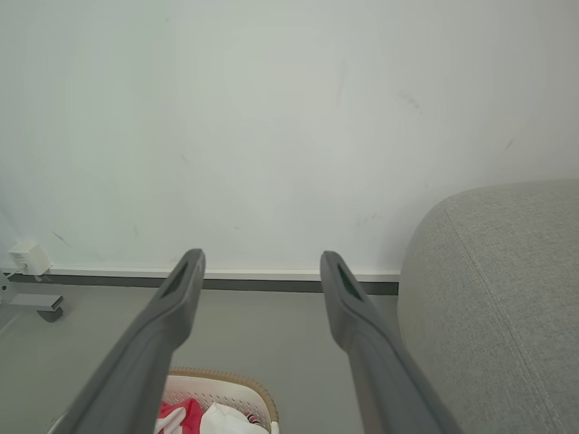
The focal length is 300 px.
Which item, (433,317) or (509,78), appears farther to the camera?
(509,78)

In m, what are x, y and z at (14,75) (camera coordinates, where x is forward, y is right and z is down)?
(0.559, -0.572, -0.300)

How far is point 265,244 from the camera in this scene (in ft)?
2.277

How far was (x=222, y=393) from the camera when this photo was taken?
42.3 centimetres

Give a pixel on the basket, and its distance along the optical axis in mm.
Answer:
[225,385], 416 mm

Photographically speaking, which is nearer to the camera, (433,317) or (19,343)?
(433,317)

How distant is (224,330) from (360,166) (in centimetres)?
47.6

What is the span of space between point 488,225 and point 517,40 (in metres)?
0.299

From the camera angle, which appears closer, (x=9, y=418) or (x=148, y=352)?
(x=148, y=352)

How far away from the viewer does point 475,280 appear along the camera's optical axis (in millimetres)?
297

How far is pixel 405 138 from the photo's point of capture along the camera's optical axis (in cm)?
53.2

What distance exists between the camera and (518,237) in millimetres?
308

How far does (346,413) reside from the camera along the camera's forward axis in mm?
486

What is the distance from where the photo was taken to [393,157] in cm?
55.1

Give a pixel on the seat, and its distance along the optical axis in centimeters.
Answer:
(532, 290), 25.5 centimeters

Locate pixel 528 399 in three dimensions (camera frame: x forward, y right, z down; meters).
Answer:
(0.197, 0.167, 0.127)

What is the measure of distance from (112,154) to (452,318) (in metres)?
0.691

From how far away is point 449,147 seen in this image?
530mm

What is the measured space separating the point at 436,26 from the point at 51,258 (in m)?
1.117
